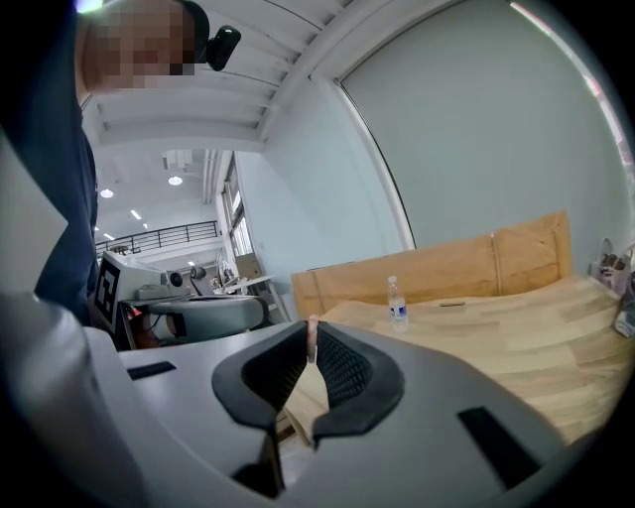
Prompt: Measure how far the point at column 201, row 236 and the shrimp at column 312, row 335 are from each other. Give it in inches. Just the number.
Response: 301

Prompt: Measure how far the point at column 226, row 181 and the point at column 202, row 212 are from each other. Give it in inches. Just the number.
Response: 84

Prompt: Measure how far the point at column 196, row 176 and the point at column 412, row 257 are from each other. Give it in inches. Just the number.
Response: 285

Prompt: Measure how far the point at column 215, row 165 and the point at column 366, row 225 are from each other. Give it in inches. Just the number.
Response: 233

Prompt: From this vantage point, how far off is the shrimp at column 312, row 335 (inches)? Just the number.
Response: 4

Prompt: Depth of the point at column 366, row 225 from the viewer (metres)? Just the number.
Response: 0.93

